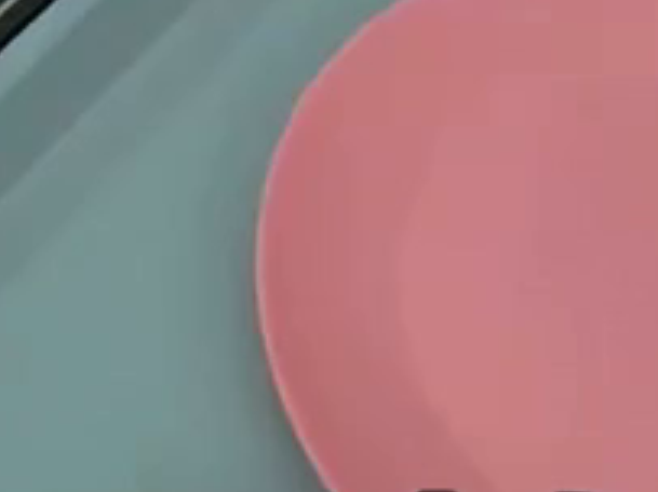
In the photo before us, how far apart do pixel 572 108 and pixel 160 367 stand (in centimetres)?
16.4

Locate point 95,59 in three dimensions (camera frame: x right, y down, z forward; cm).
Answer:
(-7.4, -5.9, 34.9)

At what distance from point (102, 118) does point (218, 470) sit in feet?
0.415

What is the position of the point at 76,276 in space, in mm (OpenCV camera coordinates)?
(-75, 10, 320)

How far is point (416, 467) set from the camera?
0.285 m

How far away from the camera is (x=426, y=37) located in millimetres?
357

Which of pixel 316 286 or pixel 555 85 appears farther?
pixel 555 85

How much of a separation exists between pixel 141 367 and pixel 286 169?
74mm

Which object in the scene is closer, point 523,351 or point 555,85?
point 523,351

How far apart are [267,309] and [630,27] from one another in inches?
6.81

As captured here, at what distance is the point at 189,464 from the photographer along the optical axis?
289 mm

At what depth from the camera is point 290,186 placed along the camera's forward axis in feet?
1.057

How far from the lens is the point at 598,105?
0.361 metres

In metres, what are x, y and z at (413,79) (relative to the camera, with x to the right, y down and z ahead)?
(0.028, -0.054, 0.351)

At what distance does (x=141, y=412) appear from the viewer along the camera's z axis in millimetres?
297

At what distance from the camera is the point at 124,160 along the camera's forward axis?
34.3 centimetres

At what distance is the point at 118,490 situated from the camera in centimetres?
28.4

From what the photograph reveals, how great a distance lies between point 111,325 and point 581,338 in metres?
0.140

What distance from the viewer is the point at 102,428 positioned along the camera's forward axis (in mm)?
294

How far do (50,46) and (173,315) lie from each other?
93 millimetres
